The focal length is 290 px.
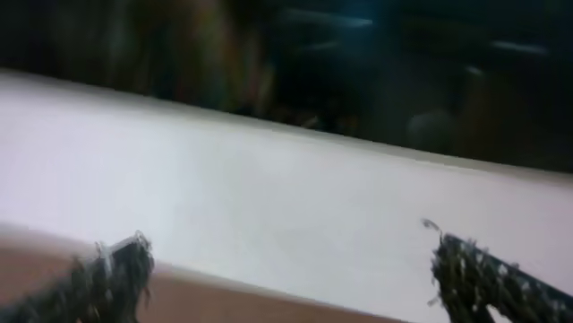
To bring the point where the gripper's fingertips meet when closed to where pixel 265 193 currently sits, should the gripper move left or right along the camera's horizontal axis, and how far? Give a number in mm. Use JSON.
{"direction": "left", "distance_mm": 41}

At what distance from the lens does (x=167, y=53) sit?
677 millimetres

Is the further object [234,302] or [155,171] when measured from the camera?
[155,171]

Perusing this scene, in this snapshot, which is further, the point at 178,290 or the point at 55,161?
the point at 55,161

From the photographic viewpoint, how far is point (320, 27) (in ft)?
2.073

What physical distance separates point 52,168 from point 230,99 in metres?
0.483

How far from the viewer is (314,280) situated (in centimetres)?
65.9

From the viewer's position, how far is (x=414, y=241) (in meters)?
0.620

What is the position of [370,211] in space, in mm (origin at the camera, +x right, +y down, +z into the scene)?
(186, 110, 625)

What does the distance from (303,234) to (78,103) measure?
61.3 centimetres

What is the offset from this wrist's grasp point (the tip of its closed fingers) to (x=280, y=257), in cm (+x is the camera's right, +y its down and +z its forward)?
(-0.7, 18.8, 56.8)

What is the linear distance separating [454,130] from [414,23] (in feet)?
0.797

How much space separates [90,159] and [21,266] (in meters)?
0.258

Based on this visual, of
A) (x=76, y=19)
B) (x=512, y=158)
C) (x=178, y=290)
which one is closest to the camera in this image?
(x=178, y=290)

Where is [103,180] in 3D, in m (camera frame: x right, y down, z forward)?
(-0.439, 0.050, 0.701)

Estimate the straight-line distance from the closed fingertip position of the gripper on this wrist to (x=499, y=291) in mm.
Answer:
57

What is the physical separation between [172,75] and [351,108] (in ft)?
1.385

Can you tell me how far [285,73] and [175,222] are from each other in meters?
0.430

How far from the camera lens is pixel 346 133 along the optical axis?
65.2cm

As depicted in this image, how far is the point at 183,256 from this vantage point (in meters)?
0.696

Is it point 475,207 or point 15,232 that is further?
point 15,232

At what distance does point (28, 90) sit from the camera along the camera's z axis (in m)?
0.699

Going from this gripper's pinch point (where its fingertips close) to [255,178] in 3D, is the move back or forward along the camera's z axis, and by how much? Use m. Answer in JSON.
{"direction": "forward", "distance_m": 0.554}

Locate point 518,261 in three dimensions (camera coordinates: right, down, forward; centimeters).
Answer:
(48.8, 21.0, 59.7)

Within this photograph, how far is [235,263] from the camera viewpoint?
679mm

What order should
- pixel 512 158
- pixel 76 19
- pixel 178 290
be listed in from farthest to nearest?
pixel 76 19 → pixel 512 158 → pixel 178 290

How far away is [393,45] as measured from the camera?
62.1cm
